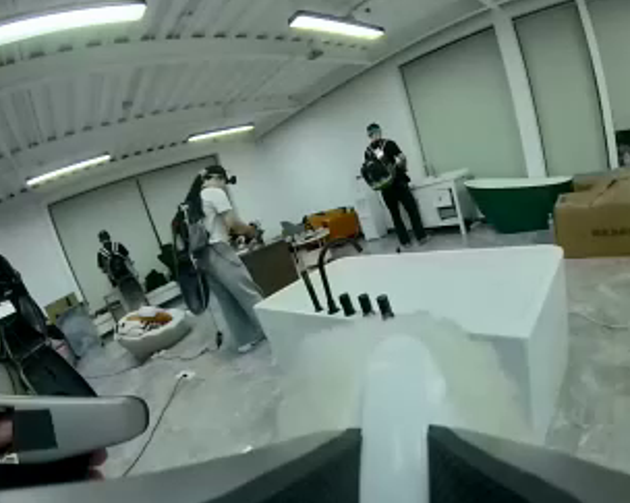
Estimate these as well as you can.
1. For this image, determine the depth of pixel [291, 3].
Around 105 inches.
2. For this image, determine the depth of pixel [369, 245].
Around 200 inches.
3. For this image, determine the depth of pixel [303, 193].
Around 275 inches.
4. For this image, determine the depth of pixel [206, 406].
Around 79 inches.
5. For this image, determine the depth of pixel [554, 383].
Around 36 inches.
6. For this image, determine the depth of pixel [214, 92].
Around 174 inches.
